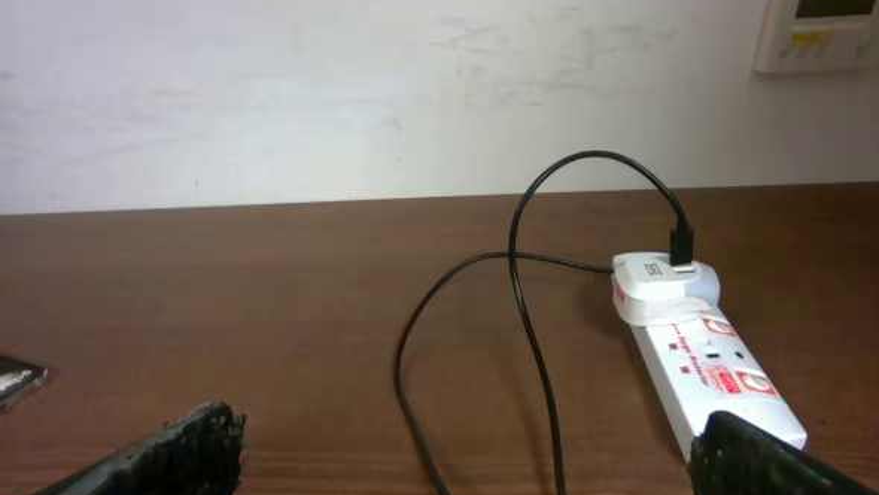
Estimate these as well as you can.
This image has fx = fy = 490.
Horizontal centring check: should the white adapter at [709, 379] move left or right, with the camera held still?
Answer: left
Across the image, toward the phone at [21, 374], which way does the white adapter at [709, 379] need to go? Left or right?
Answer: left
